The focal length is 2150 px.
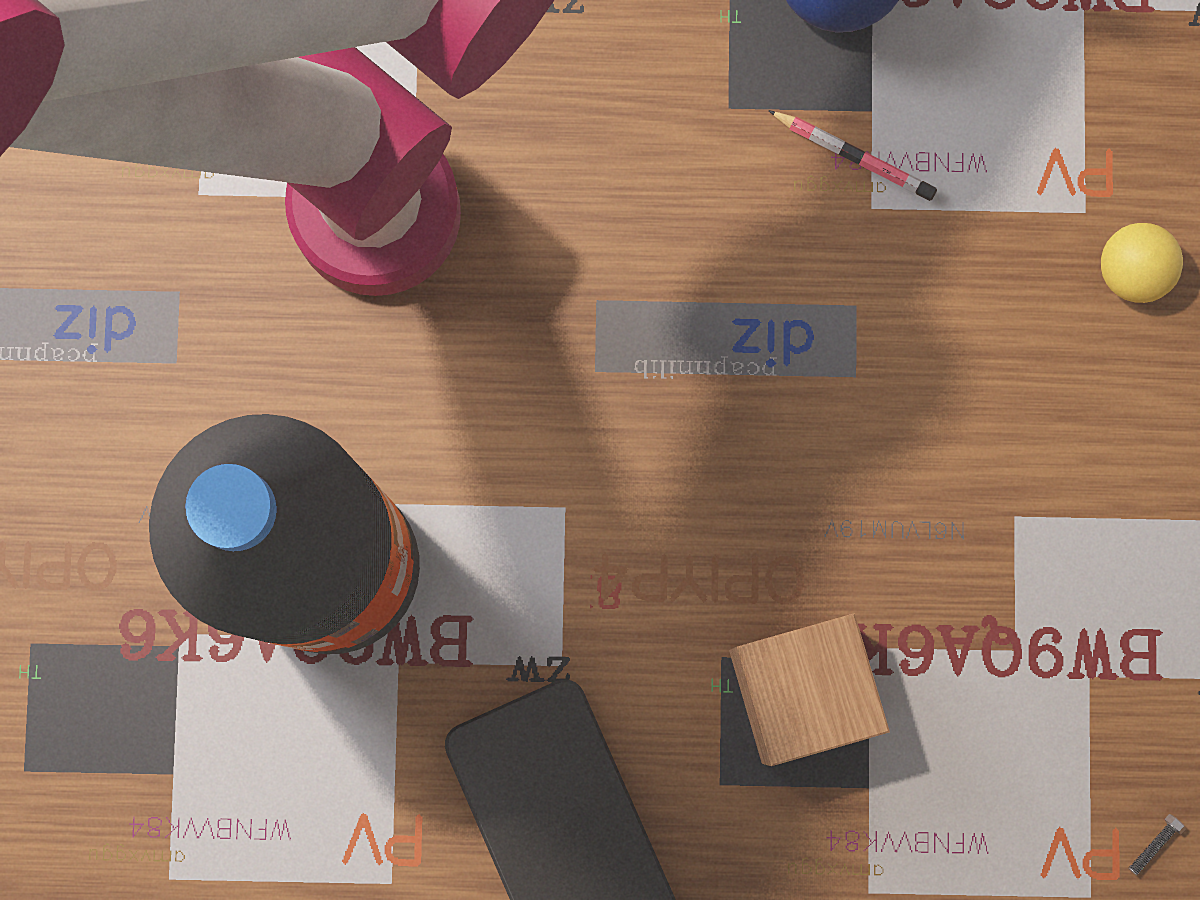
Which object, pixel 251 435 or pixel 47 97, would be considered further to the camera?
pixel 251 435

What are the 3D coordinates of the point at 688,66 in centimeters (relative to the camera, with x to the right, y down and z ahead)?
(4.5, -19.7, 110.5)

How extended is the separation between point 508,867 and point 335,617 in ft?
0.778

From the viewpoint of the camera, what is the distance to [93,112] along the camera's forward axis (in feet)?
2.031

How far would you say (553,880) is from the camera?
104.6 cm

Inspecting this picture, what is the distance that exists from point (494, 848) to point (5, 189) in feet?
1.363

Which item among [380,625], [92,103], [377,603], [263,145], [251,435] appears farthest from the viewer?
[380,625]

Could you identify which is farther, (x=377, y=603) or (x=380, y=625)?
(x=380, y=625)

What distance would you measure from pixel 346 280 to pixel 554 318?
0.107 meters

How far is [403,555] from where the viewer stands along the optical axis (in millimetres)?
977

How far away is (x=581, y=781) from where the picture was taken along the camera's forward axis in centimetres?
105.2

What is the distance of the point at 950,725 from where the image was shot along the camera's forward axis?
1.065m

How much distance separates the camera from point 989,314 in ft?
3.576

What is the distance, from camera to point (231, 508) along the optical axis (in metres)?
0.764

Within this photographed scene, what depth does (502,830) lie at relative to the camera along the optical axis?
1049mm

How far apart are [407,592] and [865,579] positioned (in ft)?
0.750

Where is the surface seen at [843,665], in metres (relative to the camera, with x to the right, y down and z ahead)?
(0.114, 0.101, 1.010)
